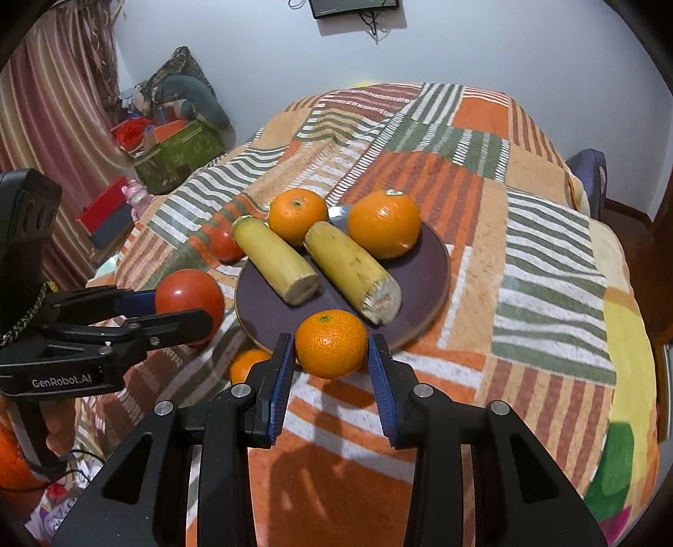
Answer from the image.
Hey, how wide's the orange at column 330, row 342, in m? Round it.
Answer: 0.03 meters
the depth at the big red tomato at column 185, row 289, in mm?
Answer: 136 millimeters
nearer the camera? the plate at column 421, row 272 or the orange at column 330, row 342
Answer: the orange
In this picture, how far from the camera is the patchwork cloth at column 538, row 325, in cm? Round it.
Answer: 16 centimeters
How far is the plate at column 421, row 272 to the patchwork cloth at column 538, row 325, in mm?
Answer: 114 millimeters
